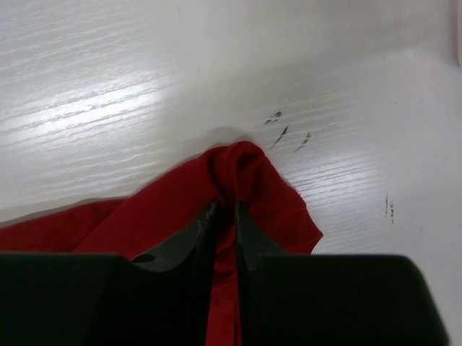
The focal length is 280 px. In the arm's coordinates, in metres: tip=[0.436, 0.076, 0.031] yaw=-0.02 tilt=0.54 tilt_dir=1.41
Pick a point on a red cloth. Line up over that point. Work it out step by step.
Red cloth: pixel (236, 172)
Going straight down, the gripper lands at: (225, 201)
Offset right in the picture ~ 0.006 m
Offset up in the picture ~ 0.016 m
Picture right, in the arm's axes = (cos(yaw), sin(yaw)) = (cos(-0.02), sin(-0.02)) = (1.000, -0.020)
Picture up, in the arm's axes = (-sin(yaw), cos(yaw)) = (0.020, 1.000)
Move = offset right * picture right + offset up * picture up = 0.006 * (1.000, -0.020) + 0.016 * (0.020, 1.000) = (0.006, 0.016) m
New position = tip + move = (0.436, 0.076) + (0.006, 0.016) = (0.442, 0.092) m
Length of the move = sqrt(0.006**2 + 0.016**2) = 0.017 m
Lined up before the move (within 0.02 m)? 0.017 < 0.02, so yes
